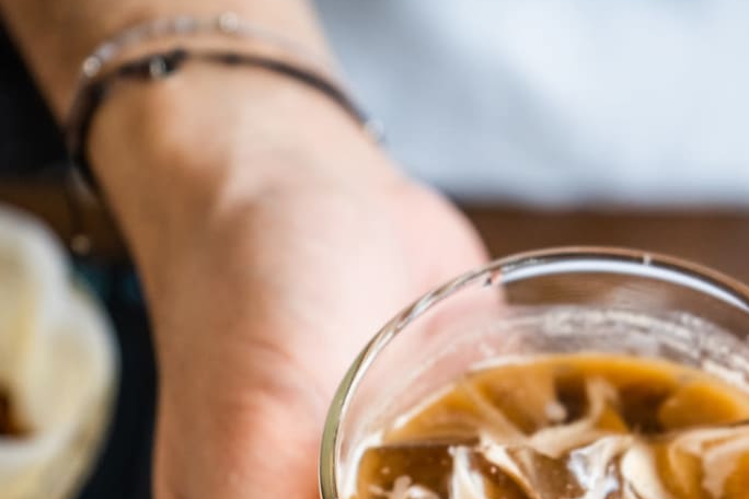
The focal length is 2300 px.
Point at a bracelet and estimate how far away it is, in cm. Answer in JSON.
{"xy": [169, 68], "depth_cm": 48.1}
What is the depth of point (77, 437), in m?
0.549
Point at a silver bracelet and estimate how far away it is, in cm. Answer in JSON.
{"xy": [187, 31], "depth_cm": 48.7}
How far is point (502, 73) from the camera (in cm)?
58.8
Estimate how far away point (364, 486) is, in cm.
37.4
